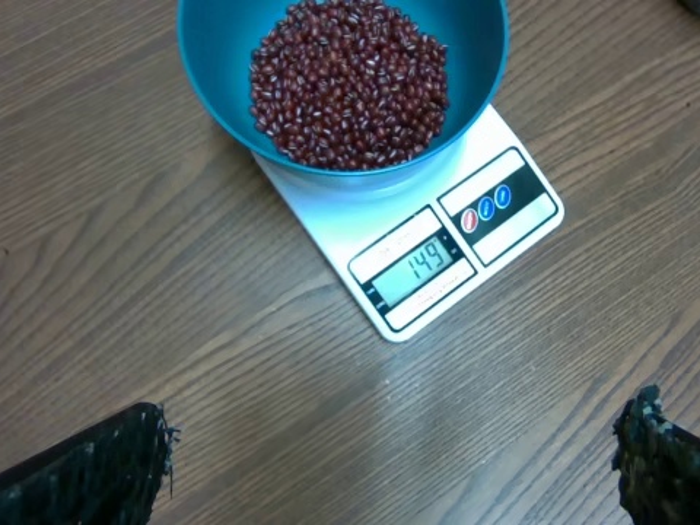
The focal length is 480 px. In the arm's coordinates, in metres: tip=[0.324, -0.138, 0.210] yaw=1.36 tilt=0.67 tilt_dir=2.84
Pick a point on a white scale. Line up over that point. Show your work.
White scale: pixel (417, 231)
Spot straight below the gripper: (371, 385)
Gap right in the picture ≈ 0.026 m
Gap up in the picture ≈ 0.098 m
Picture right, in the arm's axes = (cos(yaw), sin(yaw)) = (cos(1.36), sin(1.36)) = (0.209, 0.978)
Picture up, in the arm's axes = (-sin(yaw), cos(yaw)) = (-0.978, 0.209)
Move = gap right × picture right + gap up × picture up = 0.026 × (0.209, 0.978) + 0.098 × (-0.978, 0.209) = (-0.090, 0.046) m
New position = tip + move = (0.324, -0.138) + (-0.090, 0.046) = (0.234, -0.092) m
Distance to move = √((-0.090)² + 0.046²) = 0.101 m
Already lined up (within 0.02 m)? 0.101 ≥ 0.02, so no
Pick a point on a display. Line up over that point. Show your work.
Display: pixel (428, 260)
Spot straight below the gripper: (371, 385)
Gap right in the picture ≈ 0.034 m
Gap up in the picture ≈ 0.080 m
Picture right, in the arm's axes = (cos(yaw), sin(yaw)) = (cos(1.36), sin(1.36)) = (0.209, 0.978)
Picture up, in the arm's axes = (-sin(yaw), cos(yaw)) = (-0.978, 0.209)
Move = gap right × picture right + gap up × picture up = 0.034 × (0.209, 0.978) + 0.080 × (-0.978, 0.209) = (-0.071, 0.050) m
New position = tip + move = (0.324, -0.138) + (-0.071, 0.050) = (0.253, -0.088) m
Distance to move = √((-0.071)² + 0.050²) = 0.087 m
Already lined up (within 0.02 m)? 0.087 ≥ 0.02, so no
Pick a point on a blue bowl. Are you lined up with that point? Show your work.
Blue bowl: pixel (223, 26)
Spot straight below the gripper: (371, 385)
Gap right in the picture ≈ -0.089 m
Gap up in the picture ≈ 0.197 m
Picture right, in the arm's axes = (cos(yaw), sin(yaw)) = (cos(1.36), sin(1.36)) = (0.209, 0.978)
Picture up, in the arm's axes = (-sin(yaw), cos(yaw)) = (-0.978, 0.209)
Move = gap right × picture right + gap up × picture up = -0.089 × (0.209, 0.978) + 0.197 × (-0.978, 0.209) = (-0.211, -0.046) m
New position = tip + move = (0.324, -0.138) + (-0.211, -0.046) = (0.113, -0.184) m
Distance to move = √((-0.211)² + (-0.046)²) = 0.216 m
Lined up (within 0.02 m)? 0.216 ≥ 0.02, so no
